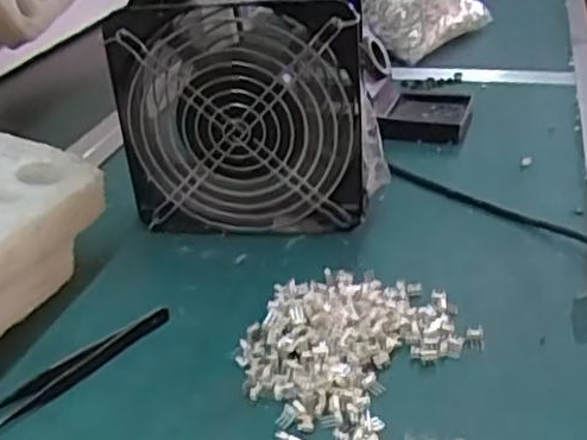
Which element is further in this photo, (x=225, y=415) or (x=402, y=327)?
(x=402, y=327)

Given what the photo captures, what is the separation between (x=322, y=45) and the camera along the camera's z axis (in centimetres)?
40.8

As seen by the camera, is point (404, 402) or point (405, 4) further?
point (405, 4)

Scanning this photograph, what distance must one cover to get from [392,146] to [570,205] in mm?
143

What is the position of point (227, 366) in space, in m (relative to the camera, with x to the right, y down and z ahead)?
(-0.034, 0.074, 0.371)

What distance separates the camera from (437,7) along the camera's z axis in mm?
761

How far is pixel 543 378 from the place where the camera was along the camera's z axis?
354 mm

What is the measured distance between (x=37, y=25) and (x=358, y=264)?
515 millimetres

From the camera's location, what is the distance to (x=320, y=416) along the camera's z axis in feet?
1.09

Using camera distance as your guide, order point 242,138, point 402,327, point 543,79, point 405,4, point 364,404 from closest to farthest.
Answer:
1. point 364,404
2. point 402,327
3. point 242,138
4. point 543,79
5. point 405,4

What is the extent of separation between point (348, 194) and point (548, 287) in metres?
0.13

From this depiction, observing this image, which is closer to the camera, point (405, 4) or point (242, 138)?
point (242, 138)

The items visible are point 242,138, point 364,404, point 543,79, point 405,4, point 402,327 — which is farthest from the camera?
point 405,4

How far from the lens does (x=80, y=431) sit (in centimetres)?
33.6

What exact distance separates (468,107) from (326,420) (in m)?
0.37

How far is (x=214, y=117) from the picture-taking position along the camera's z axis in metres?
0.44

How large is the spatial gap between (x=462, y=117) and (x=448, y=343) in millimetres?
294

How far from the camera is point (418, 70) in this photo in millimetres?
713

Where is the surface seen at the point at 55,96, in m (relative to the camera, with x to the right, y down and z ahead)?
(-0.263, -0.136, 0.792)

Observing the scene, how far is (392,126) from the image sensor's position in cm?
58.1

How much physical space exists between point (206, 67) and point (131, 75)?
50mm

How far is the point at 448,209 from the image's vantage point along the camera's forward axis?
48.8 centimetres

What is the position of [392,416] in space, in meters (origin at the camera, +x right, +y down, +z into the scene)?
(0.045, 0.089, 0.332)
